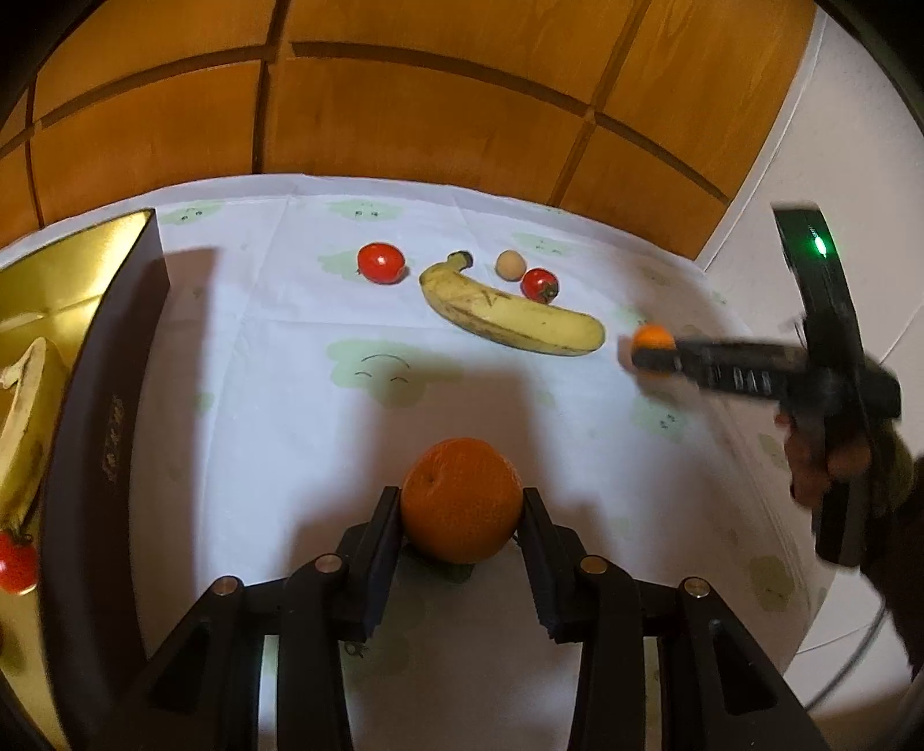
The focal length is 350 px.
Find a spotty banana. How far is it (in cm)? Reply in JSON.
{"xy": [485, 311], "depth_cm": 19.0}
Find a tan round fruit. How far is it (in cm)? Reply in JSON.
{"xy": [511, 267], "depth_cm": 25.4}
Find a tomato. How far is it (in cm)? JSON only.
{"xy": [380, 261], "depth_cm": 20.5}
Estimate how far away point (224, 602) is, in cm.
5.6
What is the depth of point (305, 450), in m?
0.134
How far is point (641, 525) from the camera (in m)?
0.157
